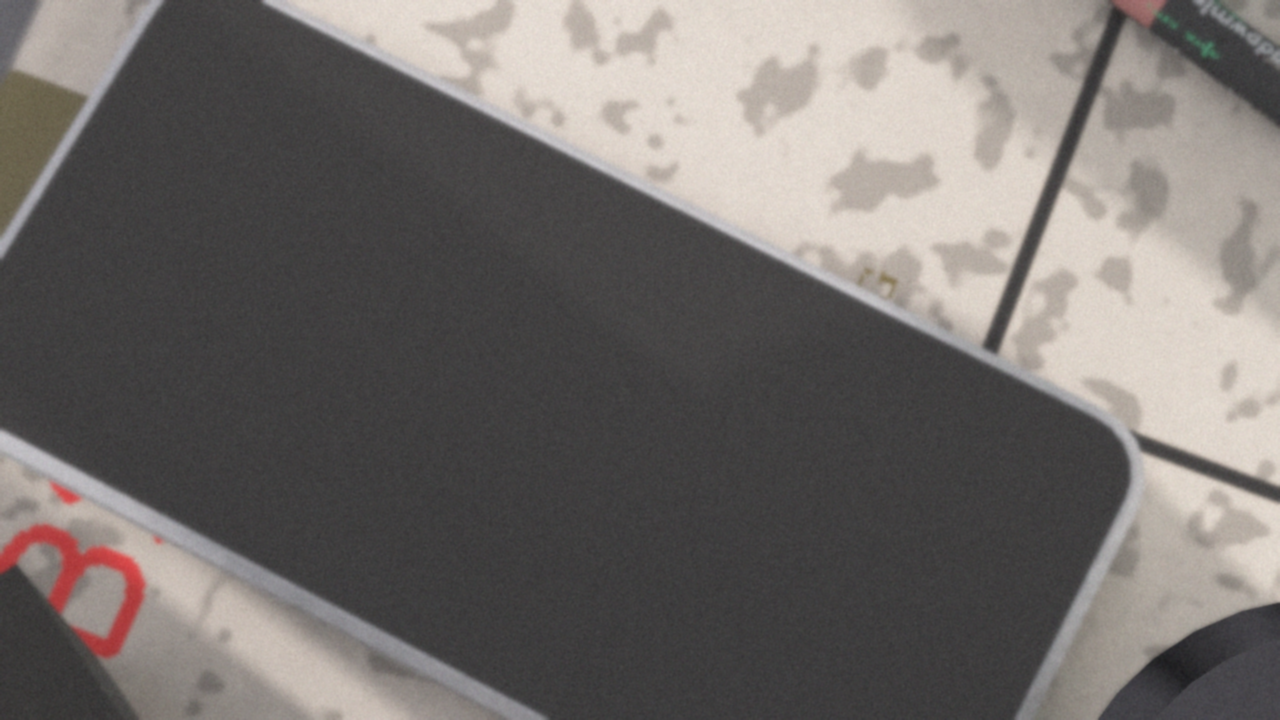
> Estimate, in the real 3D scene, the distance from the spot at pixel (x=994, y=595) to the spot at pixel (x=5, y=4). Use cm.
Approx. 106.9 centimetres.
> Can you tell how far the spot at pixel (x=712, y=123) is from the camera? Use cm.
Approx. 43.8 centimetres.
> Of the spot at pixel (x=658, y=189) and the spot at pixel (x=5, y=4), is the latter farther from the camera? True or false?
True.
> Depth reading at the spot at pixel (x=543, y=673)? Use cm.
Approx. 40.7 centimetres.
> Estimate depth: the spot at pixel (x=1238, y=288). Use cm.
Approx. 43.1 centimetres.
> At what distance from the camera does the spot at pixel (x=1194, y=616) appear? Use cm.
Approx. 41.7 centimetres.
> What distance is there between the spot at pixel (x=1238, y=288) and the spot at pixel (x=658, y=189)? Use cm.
Approx. 8.0 centimetres.
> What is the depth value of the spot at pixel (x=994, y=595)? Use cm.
Approx. 41.0 centimetres.
